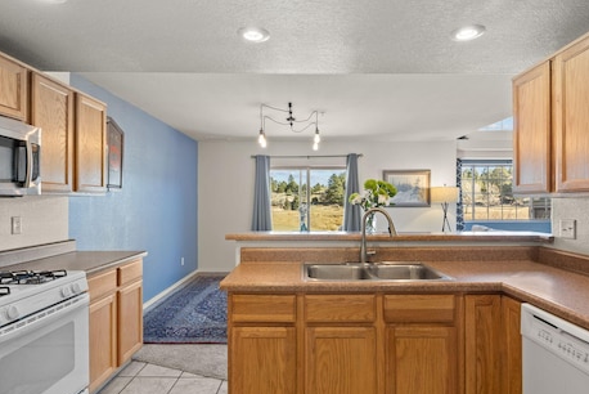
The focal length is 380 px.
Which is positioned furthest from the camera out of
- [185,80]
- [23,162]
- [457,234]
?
[185,80]

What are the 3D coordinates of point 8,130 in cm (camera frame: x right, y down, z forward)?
(-149, -34, 205)

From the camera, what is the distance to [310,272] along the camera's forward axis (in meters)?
2.41

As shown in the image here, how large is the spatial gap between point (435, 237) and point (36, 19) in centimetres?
258

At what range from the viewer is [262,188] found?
267 inches

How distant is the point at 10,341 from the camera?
1627 millimetres

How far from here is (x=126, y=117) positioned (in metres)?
4.23

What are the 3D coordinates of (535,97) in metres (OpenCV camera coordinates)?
(1.29, -0.53, 2.02)

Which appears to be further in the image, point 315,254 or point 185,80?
point 185,80

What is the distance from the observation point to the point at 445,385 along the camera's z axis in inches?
73.2

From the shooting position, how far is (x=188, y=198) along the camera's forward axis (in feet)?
21.1

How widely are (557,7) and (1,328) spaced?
282 centimetres

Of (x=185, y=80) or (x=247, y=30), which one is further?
(x=185, y=80)

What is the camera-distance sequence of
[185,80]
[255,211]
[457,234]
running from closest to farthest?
[457,234], [185,80], [255,211]

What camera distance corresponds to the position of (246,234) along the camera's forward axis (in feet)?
8.36

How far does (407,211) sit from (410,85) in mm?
3597

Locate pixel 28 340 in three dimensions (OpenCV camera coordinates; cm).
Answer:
(-119, 65, 174)

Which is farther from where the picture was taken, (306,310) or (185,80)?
(185,80)

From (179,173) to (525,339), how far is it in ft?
17.3

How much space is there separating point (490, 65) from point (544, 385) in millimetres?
1944

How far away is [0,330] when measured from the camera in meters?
1.57

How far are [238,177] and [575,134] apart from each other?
18.6 ft

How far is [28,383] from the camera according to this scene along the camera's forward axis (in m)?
1.74
